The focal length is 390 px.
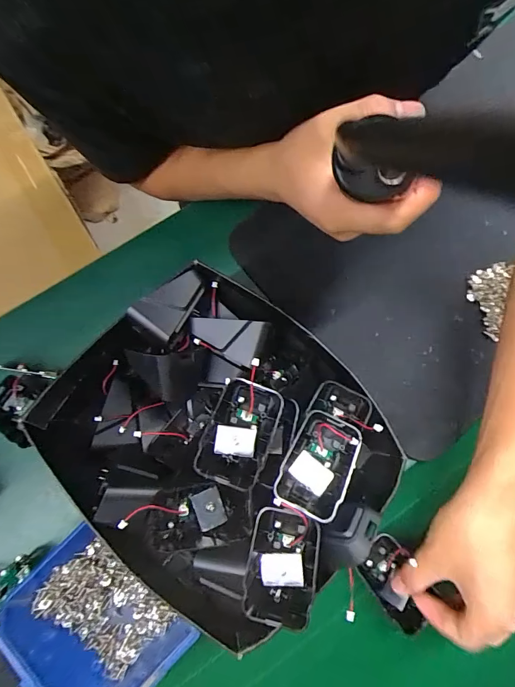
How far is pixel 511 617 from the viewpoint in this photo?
25.8 centimetres

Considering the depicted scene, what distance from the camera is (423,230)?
16.13 inches

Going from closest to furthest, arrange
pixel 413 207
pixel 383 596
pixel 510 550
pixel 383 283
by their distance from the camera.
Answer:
pixel 413 207 < pixel 510 550 < pixel 383 596 < pixel 383 283

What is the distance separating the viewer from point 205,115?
27.8 cm

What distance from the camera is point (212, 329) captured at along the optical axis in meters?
0.33

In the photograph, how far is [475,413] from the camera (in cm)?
36.6

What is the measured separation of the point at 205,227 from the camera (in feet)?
1.42

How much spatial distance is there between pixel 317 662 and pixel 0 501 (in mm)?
324

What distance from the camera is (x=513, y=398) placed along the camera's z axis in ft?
0.89

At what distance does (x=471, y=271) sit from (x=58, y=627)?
497 mm

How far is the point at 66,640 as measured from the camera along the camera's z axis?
1.026 feet

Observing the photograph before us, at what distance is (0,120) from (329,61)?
0.58m

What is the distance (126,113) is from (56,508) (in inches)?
12.97

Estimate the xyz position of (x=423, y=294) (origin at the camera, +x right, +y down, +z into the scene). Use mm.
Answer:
(169, -50, 392)

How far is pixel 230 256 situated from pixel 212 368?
5.87 inches

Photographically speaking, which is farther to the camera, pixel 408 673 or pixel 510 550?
pixel 408 673

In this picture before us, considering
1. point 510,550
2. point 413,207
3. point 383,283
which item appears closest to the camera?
point 413,207

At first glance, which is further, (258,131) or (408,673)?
(408,673)

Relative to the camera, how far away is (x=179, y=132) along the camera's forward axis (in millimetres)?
285

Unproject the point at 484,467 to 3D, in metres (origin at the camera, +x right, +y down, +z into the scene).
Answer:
(0.163, 0.089, 0.276)

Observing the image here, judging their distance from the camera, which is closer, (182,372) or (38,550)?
(182,372)

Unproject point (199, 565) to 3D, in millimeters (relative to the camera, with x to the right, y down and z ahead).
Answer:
(-41, 155, 269)

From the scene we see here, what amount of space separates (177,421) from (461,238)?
1.129 feet
